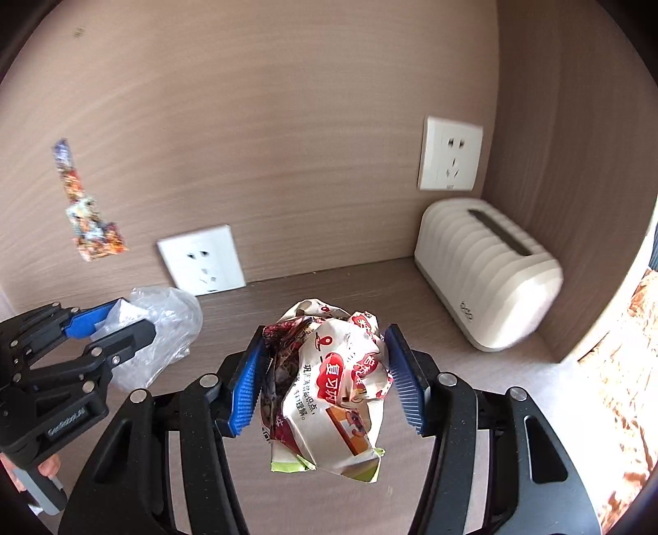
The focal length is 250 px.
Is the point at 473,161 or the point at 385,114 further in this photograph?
the point at 473,161

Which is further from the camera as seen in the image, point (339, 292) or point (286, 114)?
point (339, 292)

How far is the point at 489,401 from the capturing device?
0.066 metres

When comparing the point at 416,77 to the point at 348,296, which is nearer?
the point at 416,77

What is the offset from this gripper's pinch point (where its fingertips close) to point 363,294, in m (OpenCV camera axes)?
(0.038, -0.009, 0.155)

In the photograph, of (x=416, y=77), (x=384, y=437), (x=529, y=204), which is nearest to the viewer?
(x=384, y=437)

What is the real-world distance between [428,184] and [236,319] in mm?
264

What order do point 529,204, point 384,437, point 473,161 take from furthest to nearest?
point 473,161, point 529,204, point 384,437

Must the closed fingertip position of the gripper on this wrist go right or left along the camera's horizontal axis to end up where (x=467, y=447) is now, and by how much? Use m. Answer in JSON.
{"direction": "right", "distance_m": 0.033}

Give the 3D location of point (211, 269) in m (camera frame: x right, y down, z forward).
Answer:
(-0.133, -0.001, 0.268)

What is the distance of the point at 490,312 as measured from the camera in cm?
18.8

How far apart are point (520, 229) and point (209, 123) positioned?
0.335 m

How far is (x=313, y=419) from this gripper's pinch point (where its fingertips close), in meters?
0.053

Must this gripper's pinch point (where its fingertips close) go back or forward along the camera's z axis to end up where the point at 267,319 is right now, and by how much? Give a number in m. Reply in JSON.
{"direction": "forward", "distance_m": 0.131}

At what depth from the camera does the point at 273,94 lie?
179mm

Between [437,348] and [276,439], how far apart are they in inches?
7.47

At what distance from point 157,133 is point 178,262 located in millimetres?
144

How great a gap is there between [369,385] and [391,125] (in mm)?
233

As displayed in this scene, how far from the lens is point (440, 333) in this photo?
0.237 metres

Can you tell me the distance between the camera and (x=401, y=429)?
16.5 centimetres

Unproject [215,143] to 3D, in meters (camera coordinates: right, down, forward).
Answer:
(-0.104, -0.116, 0.194)

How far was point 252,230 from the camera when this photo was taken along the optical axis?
261mm

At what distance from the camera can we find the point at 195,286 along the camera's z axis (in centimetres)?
27.5

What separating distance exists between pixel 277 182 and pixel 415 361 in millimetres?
208

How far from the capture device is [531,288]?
160 mm

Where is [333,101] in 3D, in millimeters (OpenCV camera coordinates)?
(4, -154, 194)

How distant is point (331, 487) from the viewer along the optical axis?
0.131m
